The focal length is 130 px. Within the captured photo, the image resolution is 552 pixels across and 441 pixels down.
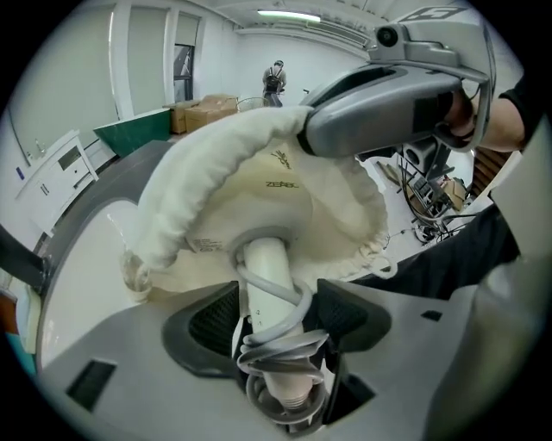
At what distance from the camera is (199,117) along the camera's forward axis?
153.9 cm

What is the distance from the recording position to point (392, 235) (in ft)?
4.859

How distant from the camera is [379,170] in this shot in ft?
9.281

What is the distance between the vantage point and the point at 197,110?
1.479 meters

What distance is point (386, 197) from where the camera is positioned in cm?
206.4

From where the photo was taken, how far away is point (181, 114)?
4.929 feet

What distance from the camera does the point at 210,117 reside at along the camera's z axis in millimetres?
1570
